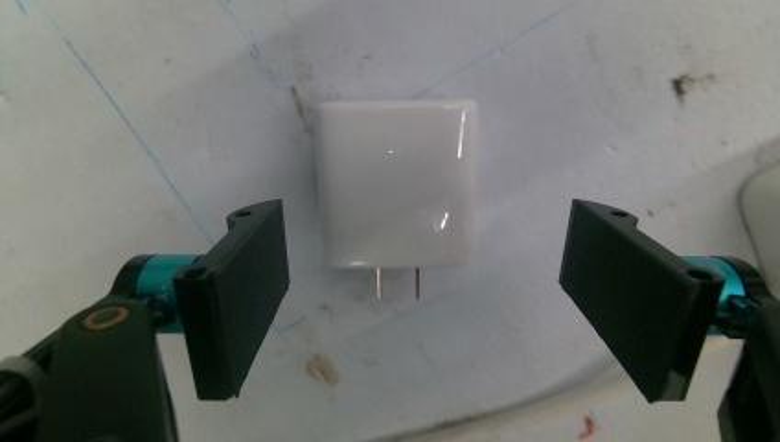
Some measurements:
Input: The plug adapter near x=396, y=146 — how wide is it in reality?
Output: It measures about 4.3 centimeters.
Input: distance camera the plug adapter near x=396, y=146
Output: Around 10.9 centimeters.
